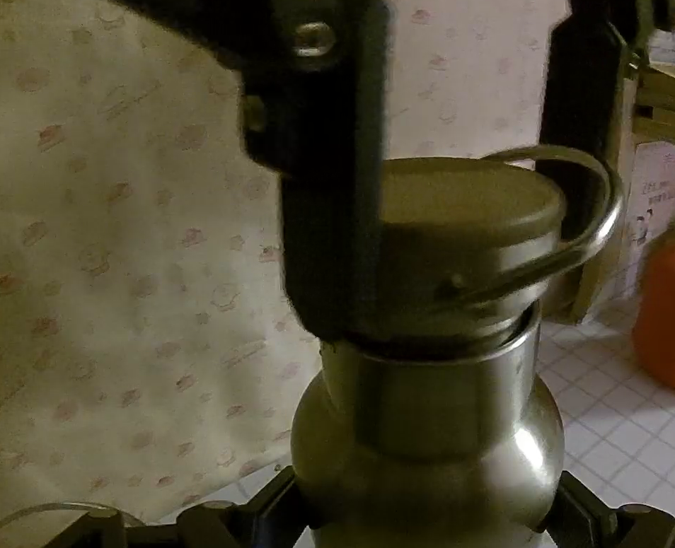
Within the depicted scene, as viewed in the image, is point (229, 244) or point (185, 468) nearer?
point (229, 244)

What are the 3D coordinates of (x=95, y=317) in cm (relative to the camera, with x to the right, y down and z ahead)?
(-9.8, 1.4, 19.7)

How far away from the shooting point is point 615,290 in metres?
0.376

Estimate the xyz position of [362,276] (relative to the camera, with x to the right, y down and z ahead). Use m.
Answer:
(0.004, 0.000, 0.079)

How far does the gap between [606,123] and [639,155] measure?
26.6 centimetres

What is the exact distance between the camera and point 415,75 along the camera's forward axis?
233 mm

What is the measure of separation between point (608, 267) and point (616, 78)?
0.290m

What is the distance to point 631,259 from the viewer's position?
373 mm

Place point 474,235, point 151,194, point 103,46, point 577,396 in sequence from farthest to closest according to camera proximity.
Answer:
point 577,396 > point 151,194 > point 103,46 > point 474,235

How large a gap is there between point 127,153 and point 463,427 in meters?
0.151

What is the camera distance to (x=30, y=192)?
0.164m

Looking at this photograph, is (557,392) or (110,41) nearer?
(110,41)

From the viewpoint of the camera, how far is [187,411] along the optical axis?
0.240m

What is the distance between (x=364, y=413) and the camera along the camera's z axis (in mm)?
97

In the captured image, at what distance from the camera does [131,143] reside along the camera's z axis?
0.179m

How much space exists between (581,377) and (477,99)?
0.611 feet

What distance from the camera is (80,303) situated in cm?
19.1

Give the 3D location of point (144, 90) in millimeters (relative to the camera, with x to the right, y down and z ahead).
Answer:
(-70, -66, 173)

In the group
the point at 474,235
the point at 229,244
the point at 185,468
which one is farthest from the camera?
the point at 185,468

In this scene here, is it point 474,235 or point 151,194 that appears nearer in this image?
point 474,235

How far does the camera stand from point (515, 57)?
0.853 feet

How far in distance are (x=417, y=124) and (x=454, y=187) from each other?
16.3cm

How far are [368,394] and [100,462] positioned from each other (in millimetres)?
185
